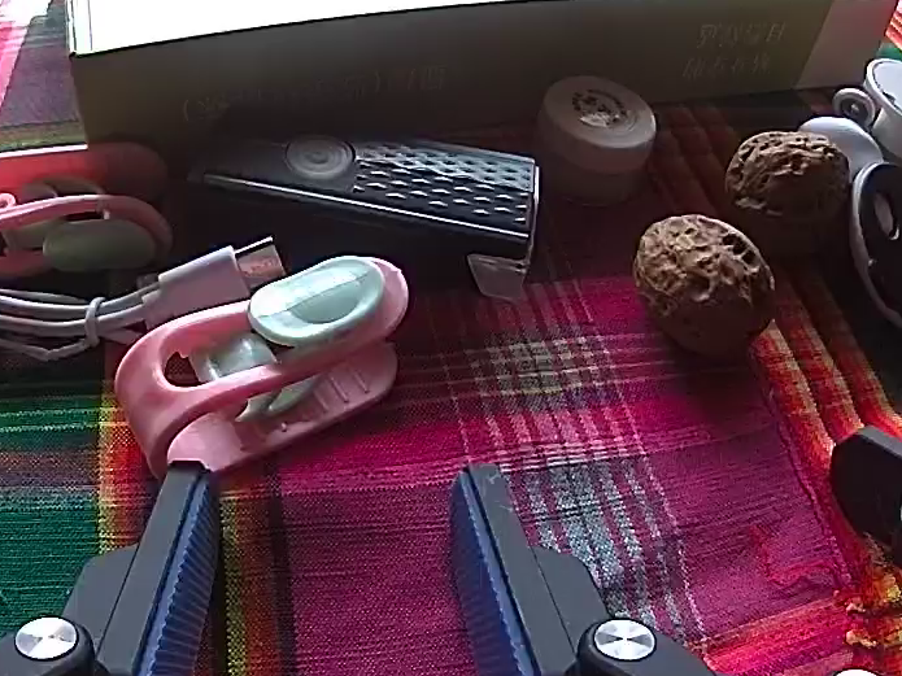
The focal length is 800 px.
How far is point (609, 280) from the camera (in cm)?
16.2
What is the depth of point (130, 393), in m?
0.124
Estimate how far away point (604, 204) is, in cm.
17.5
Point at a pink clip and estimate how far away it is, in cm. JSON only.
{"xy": [178, 421], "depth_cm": 12.0}
